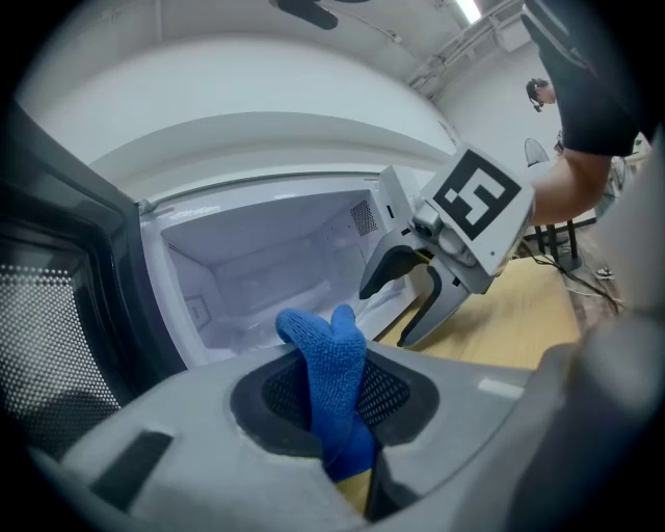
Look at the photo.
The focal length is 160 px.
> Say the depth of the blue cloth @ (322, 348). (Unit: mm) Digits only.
69
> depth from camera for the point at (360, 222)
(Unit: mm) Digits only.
290
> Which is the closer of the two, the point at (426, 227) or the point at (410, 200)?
point at (426, 227)
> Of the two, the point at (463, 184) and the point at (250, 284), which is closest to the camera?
point at (463, 184)
